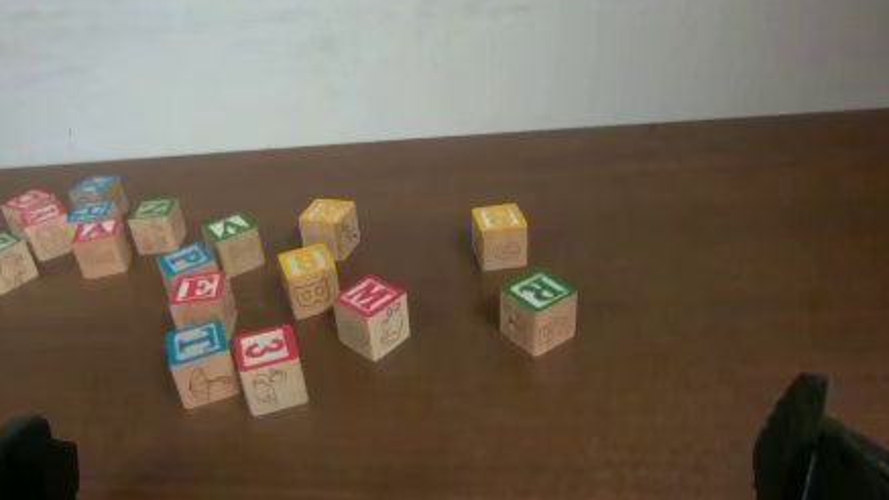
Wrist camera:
- Viewed from the camera, which direction does the wooden cube at (373, 320) move if it trades places with the block at (540, 297): right or left?
- Right.
- A curtain drawn across the picture starting from the right side would cover which first, the block at (540, 297) or the wooden cube at (373, 320)?
- The block.
